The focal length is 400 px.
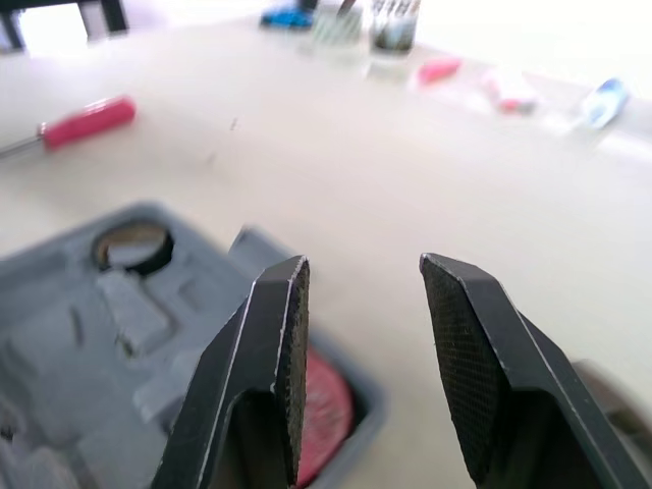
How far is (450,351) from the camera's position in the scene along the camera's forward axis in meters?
0.079

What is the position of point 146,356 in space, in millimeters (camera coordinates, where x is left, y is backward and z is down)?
(81, -178, 49)

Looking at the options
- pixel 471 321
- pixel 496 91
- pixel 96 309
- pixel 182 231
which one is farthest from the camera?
pixel 496 91

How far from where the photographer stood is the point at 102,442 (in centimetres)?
15.0

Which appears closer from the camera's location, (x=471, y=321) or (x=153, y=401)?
(x=471, y=321)

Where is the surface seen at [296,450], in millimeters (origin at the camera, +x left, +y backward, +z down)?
(5, -68, 35)

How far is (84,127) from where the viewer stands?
0.353 m

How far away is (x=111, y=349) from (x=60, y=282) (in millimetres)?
61

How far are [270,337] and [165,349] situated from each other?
0.138 meters

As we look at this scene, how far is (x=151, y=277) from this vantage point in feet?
0.705

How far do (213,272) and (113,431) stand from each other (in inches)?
3.44

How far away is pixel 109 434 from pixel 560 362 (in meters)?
0.159

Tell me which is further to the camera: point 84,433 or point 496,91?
point 496,91

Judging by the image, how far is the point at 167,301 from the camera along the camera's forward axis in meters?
0.203

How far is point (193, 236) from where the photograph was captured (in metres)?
0.235

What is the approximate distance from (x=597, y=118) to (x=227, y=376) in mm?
530

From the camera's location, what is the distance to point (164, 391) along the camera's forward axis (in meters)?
0.163

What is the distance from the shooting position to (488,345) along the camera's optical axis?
6.2cm

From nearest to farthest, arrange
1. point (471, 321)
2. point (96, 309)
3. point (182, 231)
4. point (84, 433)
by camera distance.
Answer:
point (471, 321) < point (84, 433) < point (96, 309) < point (182, 231)

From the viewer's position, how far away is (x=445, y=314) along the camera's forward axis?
8.2 centimetres

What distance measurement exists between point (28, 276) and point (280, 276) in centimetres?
20.1

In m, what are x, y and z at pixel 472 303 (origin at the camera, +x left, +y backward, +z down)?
(-0.025, -0.069, 0.010)
